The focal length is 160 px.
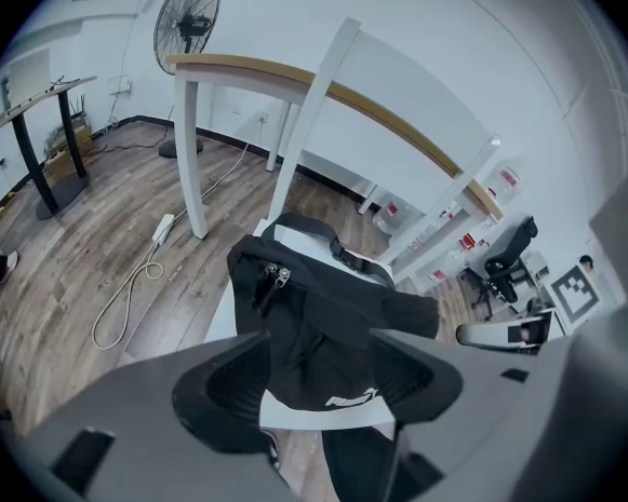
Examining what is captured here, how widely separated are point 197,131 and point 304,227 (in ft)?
7.217

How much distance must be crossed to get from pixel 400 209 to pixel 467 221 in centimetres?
102.1

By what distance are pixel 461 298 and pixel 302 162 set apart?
7.504ft

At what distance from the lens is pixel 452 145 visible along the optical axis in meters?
0.219

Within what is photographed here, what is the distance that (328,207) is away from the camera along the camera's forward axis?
4.554 ft

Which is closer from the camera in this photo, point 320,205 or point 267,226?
point 267,226

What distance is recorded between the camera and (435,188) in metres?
0.292

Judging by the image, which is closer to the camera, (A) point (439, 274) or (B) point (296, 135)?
(B) point (296, 135)

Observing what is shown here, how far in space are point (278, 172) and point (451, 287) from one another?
2206 mm

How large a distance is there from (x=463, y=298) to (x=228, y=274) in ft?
7.496

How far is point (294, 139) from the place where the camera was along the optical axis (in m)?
0.263

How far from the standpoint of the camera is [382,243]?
1.366 metres

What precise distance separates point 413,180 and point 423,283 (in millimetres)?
1141

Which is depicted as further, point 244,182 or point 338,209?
point 338,209

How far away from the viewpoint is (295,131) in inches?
9.90

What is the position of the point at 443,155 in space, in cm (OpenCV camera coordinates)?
(26.0, -19.4, 24.6)

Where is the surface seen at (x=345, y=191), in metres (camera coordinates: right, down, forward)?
(0.321, -0.617, 1.612)

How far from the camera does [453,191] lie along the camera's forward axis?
0.282 meters

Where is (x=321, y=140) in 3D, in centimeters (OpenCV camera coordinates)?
(1.2, -20.1, 26.4)

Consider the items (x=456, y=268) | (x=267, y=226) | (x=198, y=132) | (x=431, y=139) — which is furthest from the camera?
(x=198, y=132)

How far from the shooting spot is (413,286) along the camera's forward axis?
1.198 m

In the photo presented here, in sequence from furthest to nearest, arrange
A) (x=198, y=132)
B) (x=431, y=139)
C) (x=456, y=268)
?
(x=198, y=132) > (x=456, y=268) > (x=431, y=139)

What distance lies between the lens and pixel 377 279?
40.0cm
